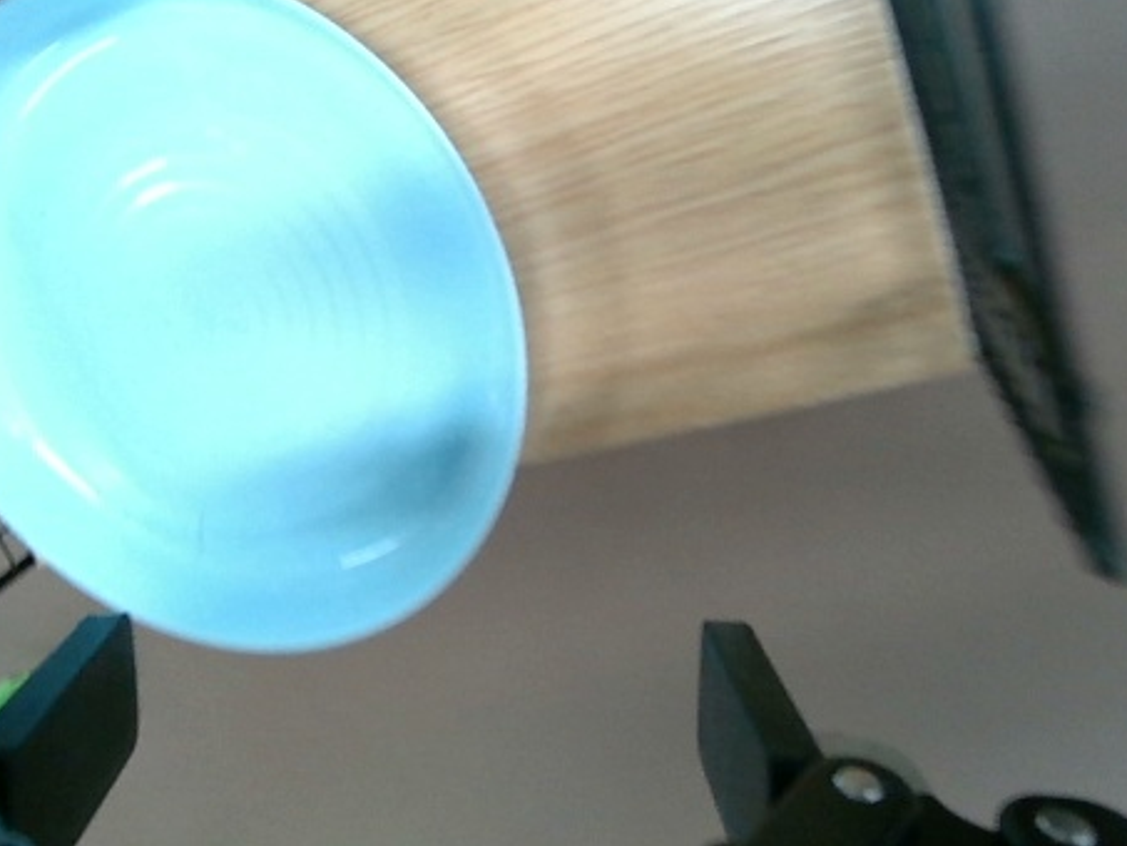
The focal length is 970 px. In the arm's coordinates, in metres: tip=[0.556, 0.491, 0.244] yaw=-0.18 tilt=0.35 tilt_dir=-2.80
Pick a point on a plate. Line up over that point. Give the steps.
Plate: at (205, 302)
Going straight down, the gripper lands at: (553, 430)
Gap right in the image ≈ -0.097 m
Gap up in the image ≈ 0.028 m
Image right, in the arm's axes = (cos(yaw), sin(yaw)) = (cos(-0.18), sin(-0.18)) = (0.984, -0.179)
Image up, in the arm's axes = (-sin(yaw), cos(yaw)) = (0.179, 0.984)
Move = gap right × image right + gap up × image up = -0.097 × (0.984, -0.179) + 0.028 × (0.179, 0.984) = (-0.090, 0.045) m
Goal = tip + move = (0.556, 0.491) + (-0.090, 0.045) = (0.466, 0.536) m
Length of the move = √((-0.090)² + 0.045²) = 0.101 m
Lined up before moving (within 0.02 m)? 0.101 ≥ 0.02, so no
